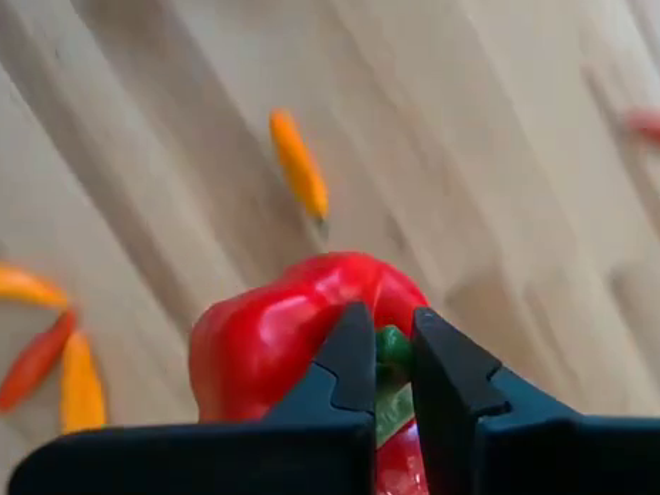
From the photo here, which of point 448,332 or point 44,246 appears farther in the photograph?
point 44,246

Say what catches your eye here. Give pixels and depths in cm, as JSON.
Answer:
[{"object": "red pepper", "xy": [289, 340], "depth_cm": 10.3}]

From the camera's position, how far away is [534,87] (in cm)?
25.3

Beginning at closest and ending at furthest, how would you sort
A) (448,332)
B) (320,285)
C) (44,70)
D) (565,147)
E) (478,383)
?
(478,383) < (448,332) < (320,285) < (44,70) < (565,147)

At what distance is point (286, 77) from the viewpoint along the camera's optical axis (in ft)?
0.800

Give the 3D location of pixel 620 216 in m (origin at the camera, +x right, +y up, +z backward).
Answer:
(0.173, 0.018, -0.262)

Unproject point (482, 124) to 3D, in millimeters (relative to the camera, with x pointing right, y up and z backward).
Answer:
(86, 69, -252)

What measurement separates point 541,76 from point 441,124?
64 millimetres

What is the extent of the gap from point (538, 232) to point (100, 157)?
0.240 m

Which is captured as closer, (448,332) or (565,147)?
(448,332)

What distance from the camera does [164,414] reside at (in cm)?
25.2

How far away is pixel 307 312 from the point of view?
0.349 feet

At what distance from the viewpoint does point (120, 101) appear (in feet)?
0.786

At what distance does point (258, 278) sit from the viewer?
25.0cm

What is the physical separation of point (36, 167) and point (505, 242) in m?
0.250

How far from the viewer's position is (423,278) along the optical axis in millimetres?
256

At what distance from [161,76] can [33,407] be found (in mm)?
183

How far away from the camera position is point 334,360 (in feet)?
0.249
